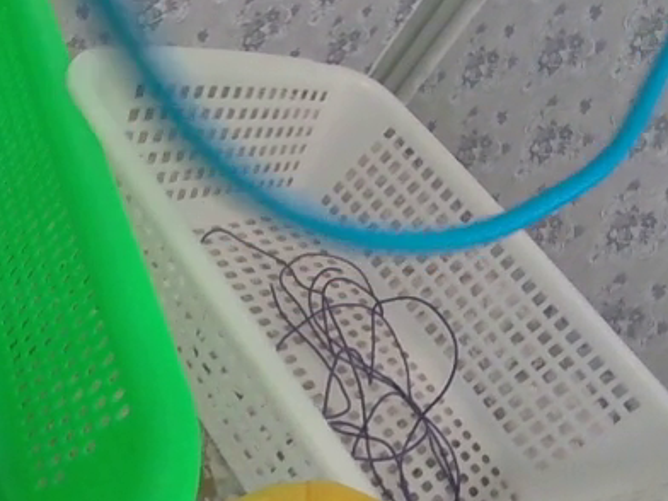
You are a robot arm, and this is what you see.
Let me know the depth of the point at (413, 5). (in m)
approximately 0.728 m

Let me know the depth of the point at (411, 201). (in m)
approximately 0.486 m

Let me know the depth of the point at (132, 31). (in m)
approximately 0.559 m

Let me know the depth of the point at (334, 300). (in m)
approximately 0.462 m

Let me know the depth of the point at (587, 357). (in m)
approximately 0.431 m

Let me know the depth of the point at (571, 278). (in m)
approximately 0.668 m

